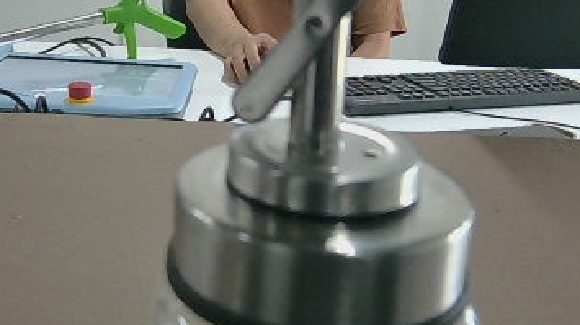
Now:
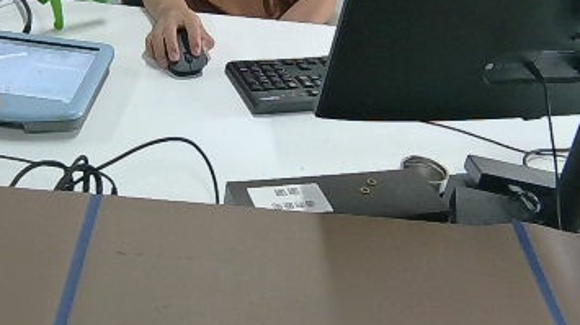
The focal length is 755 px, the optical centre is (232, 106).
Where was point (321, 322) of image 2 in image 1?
[523, 201]
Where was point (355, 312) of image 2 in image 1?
[554, 195]
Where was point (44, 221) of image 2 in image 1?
[194, 138]
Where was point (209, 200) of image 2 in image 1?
hidden
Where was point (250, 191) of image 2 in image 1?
hidden
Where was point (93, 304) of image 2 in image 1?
hidden
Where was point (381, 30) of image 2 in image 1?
out of view
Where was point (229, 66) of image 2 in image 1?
hidden
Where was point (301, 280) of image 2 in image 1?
[484, 174]
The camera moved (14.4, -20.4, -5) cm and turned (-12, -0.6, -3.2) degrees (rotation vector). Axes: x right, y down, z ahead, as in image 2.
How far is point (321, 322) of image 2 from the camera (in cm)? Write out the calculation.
In image 1: (523, 201)
Lens distortion: small
Corrected for the turn = (523, 201) rotated by (12, 0.6, 3.2) degrees = (529, 59)
Shift in y = 59 - 322 = -263 px
Pixels from centre = 59 - 106 = -47 px
Depth = (focal length × move down - pixels from centre × move ahead) / shift = (755 × (-20.4) - (-47) × (-5)) / (-263) = (-15402 - 235) / (-263) = -15637 / (-263) = 59.5 cm
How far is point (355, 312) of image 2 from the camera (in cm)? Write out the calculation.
In image 1: (554, 195)
Lens distortion: small
Corrected for the turn = (554, 195) rotated by (12, 0.6, 3.2) degrees = (561, 54)
Shift in y = 54 - 312 = -258 px
Pixels from centre = 54 - 106 = -52 px
Depth = (focal length × move down - pixels from centre × move ahead) / shift = (755 × (-20.4) - (-52) × (-5)) / (-258) = (-15402 - 260) / (-258) = -15662 / (-258) = 60.7 cm
